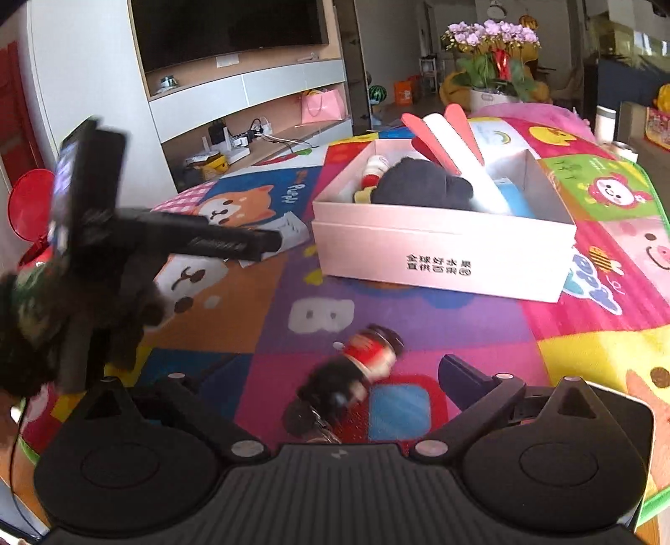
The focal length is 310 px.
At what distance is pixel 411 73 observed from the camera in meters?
4.149

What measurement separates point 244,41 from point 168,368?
187.9 centimetres

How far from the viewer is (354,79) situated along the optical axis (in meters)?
2.257

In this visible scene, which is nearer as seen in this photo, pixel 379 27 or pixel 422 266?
pixel 422 266

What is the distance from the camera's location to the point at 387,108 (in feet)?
11.041

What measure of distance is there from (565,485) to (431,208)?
0.611 feet

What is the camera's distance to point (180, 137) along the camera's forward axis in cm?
136.5

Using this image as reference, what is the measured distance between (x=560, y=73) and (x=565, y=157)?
160.51 inches

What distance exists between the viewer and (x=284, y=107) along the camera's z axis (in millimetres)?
2031

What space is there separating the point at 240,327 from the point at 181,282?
11.5 cm

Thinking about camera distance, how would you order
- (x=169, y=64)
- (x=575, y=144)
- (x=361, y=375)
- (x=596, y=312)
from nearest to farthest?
(x=361, y=375)
(x=596, y=312)
(x=575, y=144)
(x=169, y=64)

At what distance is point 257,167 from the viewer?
0.544 meters

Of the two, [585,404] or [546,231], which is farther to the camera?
[546,231]

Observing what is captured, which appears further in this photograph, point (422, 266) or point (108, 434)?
point (422, 266)

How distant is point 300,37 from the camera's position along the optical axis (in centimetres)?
168.4

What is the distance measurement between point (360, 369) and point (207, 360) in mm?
121

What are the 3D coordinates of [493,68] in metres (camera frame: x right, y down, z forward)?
(0.623, -0.866, 0.933)

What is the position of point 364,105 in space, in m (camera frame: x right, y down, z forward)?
(0.226, -1.596, 2.493)

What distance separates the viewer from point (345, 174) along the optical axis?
285mm

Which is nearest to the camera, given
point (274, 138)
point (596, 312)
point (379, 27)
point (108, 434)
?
point (108, 434)

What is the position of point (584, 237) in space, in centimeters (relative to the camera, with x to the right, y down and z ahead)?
(28.9, -5.3, 28.4)

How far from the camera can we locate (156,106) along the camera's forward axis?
3.191 feet
